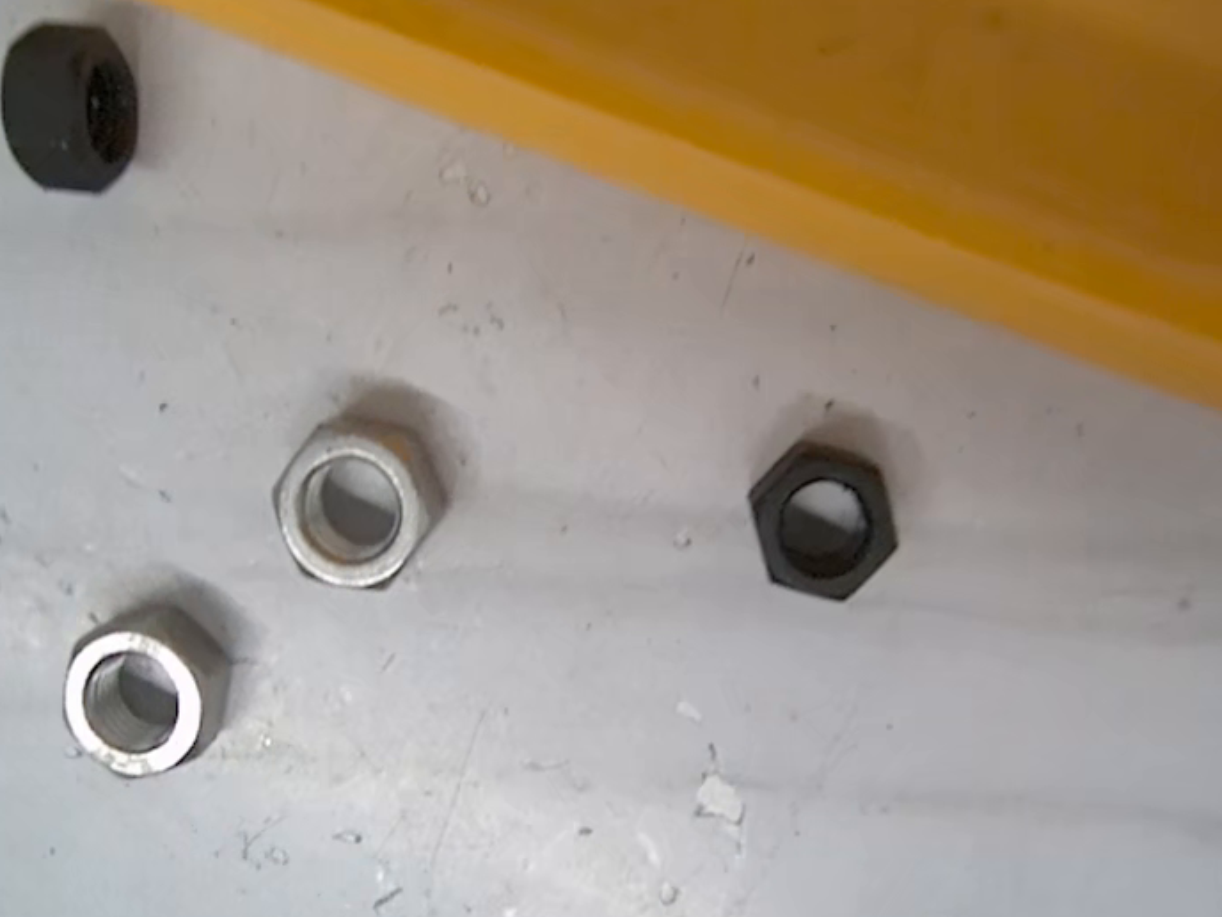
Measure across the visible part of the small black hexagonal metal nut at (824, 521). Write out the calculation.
Physical span: about 2.3 cm
Opposite edges: (805, 440), (842, 598)
Apparent span = sqrt((842 - 805)^2 + (598 - 440)^2) = 162 px
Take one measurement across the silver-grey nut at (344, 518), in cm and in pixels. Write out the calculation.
Physical span: about 2.6 cm
Opposite edges: (309, 572), (403, 430)
Apparent span = sqrt((403 - 309)^2 + (572 - 430)^2) = 170 px
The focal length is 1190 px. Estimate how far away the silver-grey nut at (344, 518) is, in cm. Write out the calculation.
Distance = focal length * physical span / apparent span = 1190 * 2.6 / 170 = 18.2 cm
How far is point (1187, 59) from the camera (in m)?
0.17
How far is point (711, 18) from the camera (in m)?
0.18
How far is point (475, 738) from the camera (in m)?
0.20
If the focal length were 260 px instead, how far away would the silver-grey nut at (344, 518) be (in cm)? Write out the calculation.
Distance = focal length * physical span / apparent span = 260 * 2.6 / 170 = 4.0 cm
